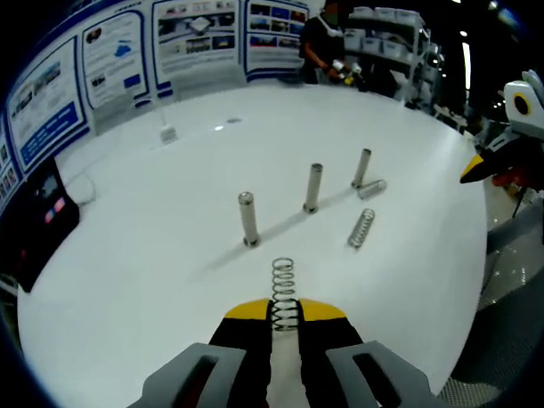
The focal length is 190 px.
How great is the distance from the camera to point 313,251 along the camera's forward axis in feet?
0.568

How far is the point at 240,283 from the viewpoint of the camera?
0.150 m

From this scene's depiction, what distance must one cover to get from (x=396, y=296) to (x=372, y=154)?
0.924ft

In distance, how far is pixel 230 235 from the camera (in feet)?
0.615

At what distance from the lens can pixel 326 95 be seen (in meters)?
0.791

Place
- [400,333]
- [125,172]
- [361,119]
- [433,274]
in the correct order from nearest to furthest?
[400,333] < [433,274] < [125,172] < [361,119]

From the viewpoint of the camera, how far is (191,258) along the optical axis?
16.6cm

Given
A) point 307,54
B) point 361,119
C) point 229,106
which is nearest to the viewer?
point 361,119

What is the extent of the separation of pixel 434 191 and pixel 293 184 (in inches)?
10.45

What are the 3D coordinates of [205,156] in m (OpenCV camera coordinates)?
(-0.117, -0.083, 0.309)

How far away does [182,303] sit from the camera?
0.132 meters

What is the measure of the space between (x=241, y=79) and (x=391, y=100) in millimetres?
1154

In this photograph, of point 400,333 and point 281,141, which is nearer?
point 400,333

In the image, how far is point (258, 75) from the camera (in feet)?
6.344

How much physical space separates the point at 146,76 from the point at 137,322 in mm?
2087

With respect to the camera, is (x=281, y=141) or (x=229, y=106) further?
(x=229, y=106)

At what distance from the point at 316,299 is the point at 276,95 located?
79.9cm

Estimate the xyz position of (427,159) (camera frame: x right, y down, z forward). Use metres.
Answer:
(0.385, -0.117, 0.343)

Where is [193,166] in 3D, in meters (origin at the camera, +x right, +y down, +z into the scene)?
(-0.128, -0.061, 0.286)

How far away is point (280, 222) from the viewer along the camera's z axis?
200mm

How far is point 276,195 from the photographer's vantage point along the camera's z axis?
0.762 ft

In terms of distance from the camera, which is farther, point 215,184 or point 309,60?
point 309,60

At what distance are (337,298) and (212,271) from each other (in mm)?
112
